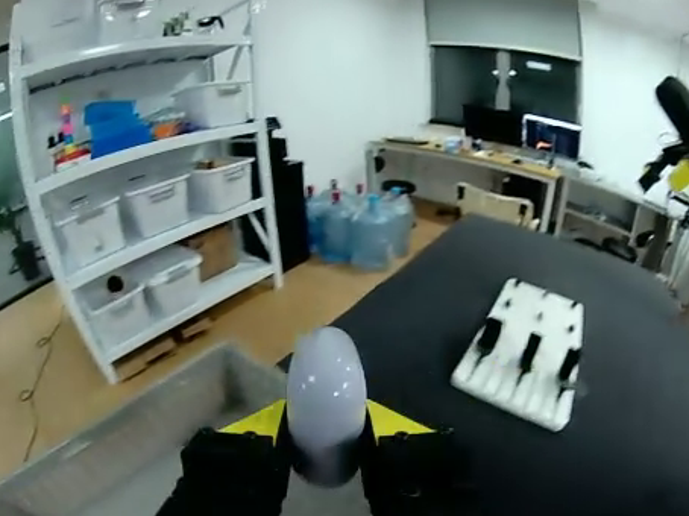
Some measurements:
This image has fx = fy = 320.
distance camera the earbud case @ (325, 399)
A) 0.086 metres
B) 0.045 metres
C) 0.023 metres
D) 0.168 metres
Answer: A) 0.086 metres
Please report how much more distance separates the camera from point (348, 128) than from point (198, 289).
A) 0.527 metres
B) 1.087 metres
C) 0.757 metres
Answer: B) 1.087 metres
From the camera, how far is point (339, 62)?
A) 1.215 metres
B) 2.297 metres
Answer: B) 2.297 metres
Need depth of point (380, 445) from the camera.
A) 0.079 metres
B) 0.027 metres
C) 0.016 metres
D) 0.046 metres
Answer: A) 0.079 metres
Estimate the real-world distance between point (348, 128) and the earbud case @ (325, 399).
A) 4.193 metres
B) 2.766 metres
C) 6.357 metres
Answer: B) 2.766 metres
